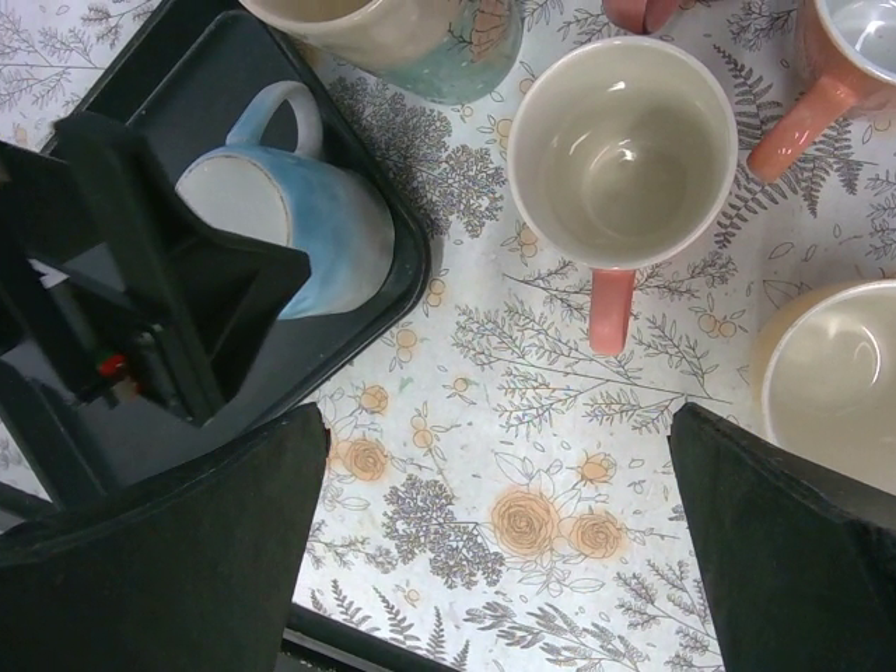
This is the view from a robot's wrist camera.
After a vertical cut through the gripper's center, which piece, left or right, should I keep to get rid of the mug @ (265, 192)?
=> right
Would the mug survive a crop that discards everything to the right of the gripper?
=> yes
